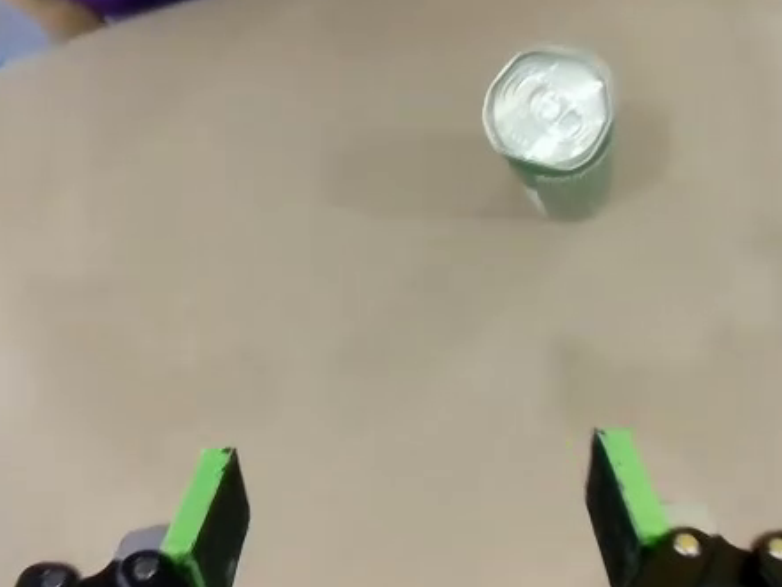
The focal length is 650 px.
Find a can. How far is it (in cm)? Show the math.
Position in the image: (550, 110)
Endpoints: (486, 133), (612, 133)
Span in pixels = 612 - 486 = 126 px
Real span ≈ 4.7 cm
Distance from the camera = focal length · real span / span in pixels = 650 · 4.7 / 126 = 24.2 cm
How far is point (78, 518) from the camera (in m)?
0.44
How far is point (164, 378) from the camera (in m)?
0.42
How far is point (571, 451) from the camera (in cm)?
31.8
